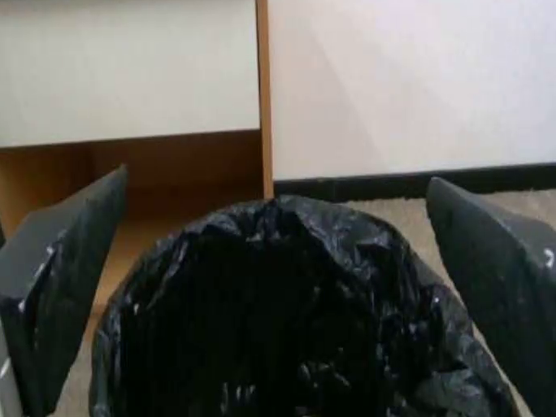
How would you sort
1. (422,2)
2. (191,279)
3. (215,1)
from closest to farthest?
(191,279) → (215,1) → (422,2)

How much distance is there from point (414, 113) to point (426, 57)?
8.9 cm

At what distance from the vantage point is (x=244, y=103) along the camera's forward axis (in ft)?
1.608

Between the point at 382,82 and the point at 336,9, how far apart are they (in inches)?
5.91

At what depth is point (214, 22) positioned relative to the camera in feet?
1.476

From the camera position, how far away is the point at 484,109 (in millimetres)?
867

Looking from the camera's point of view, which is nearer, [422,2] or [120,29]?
[120,29]

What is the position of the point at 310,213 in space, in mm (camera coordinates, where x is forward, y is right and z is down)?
(385, 30, 3)

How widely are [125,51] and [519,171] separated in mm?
860

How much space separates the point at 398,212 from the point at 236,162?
367 mm

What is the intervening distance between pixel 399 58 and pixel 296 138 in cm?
24.2

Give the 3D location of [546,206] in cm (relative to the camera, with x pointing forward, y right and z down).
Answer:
(91.3, 58.5, -0.3)

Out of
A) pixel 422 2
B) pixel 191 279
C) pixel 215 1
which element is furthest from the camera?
pixel 422 2

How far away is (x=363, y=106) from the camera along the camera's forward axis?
84.9 centimetres

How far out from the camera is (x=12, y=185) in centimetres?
53.9

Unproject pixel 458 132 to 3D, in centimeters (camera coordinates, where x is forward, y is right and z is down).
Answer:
(88.2, 38.5, -12.4)

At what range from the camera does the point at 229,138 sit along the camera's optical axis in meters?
0.833

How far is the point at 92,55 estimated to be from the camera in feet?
1.483

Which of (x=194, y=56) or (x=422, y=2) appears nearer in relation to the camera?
(x=194, y=56)

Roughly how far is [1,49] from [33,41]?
43 millimetres

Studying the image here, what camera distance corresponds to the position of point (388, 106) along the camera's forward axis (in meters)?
0.854

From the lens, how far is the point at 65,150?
0.693 metres

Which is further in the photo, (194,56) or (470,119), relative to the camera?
(470,119)
